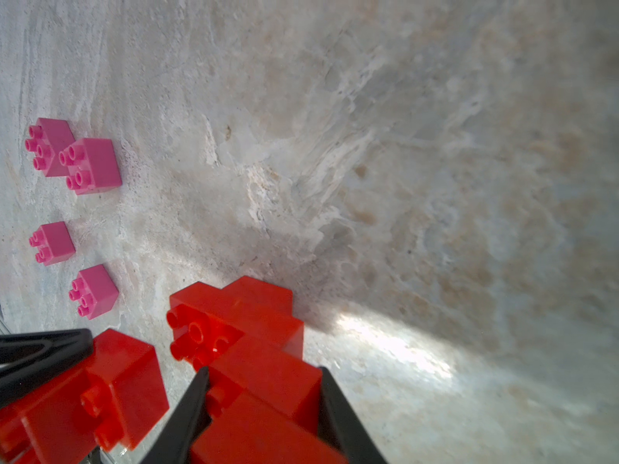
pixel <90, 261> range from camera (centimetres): 21.6
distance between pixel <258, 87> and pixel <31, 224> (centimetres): 33.9
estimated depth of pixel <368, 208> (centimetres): 11.0
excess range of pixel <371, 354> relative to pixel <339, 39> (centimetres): 2.2
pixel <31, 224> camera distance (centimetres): 26.0
